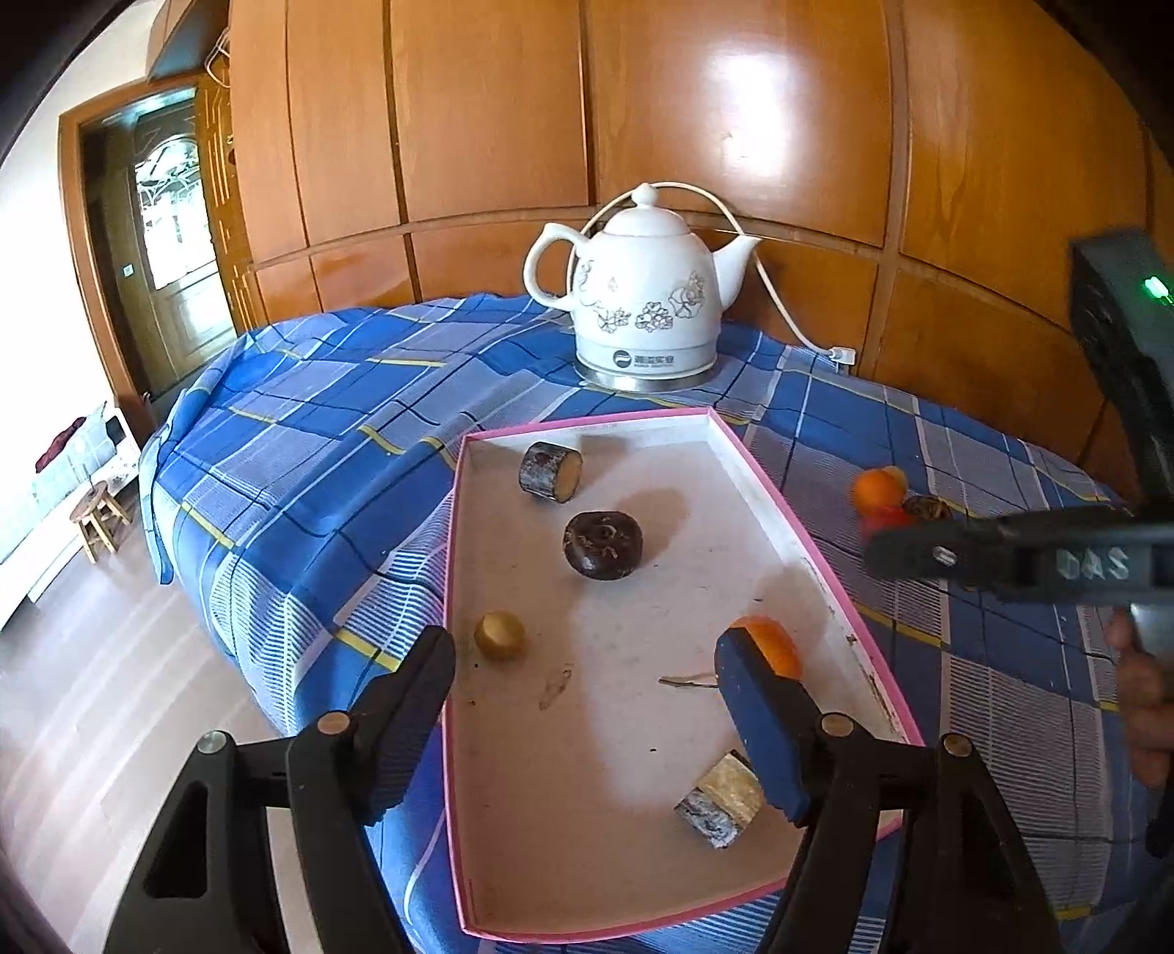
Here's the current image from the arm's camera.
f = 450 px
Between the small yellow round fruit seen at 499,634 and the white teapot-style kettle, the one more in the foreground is the small yellow round fruit.
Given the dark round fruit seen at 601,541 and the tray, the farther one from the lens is the dark round fruit.
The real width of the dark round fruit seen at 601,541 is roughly 4.2 centimetres.
